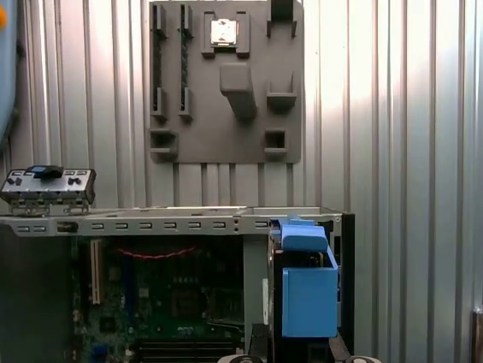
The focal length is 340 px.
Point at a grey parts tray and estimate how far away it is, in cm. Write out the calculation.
Pixel: (248, 126)
Edges: (150, 81), (302, 81)
Apparent span = 302 - 150 = 152 px
Real span ≈ 19.9 cm
Depth = focal length × real span / apparent span = 340 × 19.9 / 152 = 44.5 cm
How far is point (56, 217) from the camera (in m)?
0.30
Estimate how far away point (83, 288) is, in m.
0.46
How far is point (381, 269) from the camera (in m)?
0.47
